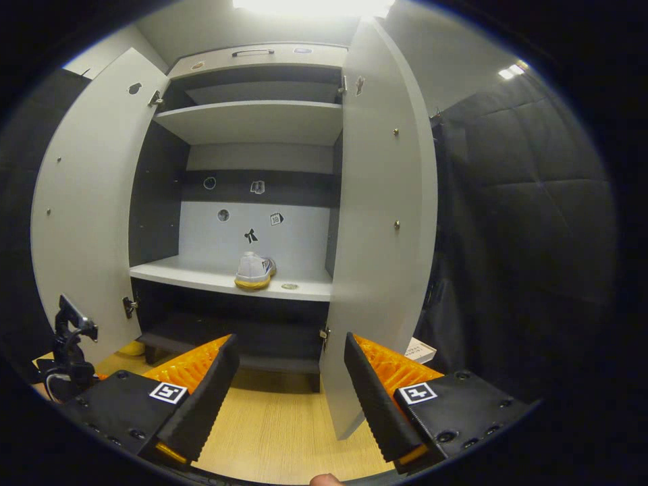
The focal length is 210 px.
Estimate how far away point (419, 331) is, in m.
0.89
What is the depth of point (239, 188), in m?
0.64
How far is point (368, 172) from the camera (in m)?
0.24
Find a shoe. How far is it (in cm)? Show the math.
Pixel: (257, 268)
Edge pixels: (238, 267), (271, 276)
Size in pixels = sqrt((271 - 238)**2 + (276 - 267)**2) = 34 px
Physical size ~ 6.5 cm
Depth = focal length * physical size / size in pixels = 210 * 6.5 / 34 = 40.1 cm
